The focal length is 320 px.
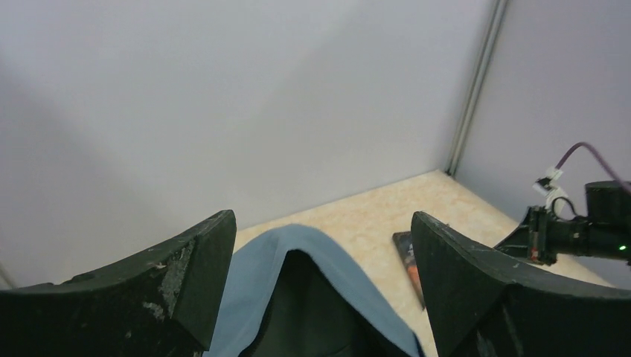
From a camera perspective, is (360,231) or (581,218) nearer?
(581,218)

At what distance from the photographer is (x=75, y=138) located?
0.55m

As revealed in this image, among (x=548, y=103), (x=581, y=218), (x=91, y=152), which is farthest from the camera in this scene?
(x=548, y=103)

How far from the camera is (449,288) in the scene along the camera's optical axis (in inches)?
4.04

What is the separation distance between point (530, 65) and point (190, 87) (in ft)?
2.70

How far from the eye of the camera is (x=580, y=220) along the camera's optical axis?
1.695 ft

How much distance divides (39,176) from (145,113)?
0.21m

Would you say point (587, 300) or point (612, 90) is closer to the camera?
point (587, 300)

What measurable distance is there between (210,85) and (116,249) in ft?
1.36

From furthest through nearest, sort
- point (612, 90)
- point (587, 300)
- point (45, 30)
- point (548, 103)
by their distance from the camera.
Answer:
point (548, 103) > point (612, 90) > point (45, 30) > point (587, 300)

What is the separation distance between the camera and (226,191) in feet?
2.47

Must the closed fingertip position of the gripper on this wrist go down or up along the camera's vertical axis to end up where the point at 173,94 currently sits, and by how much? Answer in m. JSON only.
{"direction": "up", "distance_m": 0.176}

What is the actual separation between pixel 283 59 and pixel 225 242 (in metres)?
0.59

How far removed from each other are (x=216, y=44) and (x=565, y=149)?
0.84 metres

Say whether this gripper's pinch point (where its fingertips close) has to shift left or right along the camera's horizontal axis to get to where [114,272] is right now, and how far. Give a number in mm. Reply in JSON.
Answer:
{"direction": "left", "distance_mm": 50}

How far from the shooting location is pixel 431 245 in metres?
0.12

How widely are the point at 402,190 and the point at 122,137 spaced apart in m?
0.75

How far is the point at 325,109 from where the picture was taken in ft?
2.52

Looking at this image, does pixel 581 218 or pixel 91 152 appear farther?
pixel 91 152

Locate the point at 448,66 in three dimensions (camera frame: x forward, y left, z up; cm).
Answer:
(88.2, -35.2, 30.9)

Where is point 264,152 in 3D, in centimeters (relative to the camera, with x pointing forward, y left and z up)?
(74.7, 13.0, 6.1)

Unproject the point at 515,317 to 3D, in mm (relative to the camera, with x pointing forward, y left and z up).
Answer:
(67, -41, -30)

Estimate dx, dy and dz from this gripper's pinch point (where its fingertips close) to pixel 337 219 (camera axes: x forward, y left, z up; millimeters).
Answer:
(728, -45, -91)

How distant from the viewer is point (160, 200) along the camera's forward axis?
68.5cm

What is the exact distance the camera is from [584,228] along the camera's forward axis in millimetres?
504

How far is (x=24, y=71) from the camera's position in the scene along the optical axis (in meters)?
0.48

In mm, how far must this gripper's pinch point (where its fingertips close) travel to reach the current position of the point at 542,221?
551
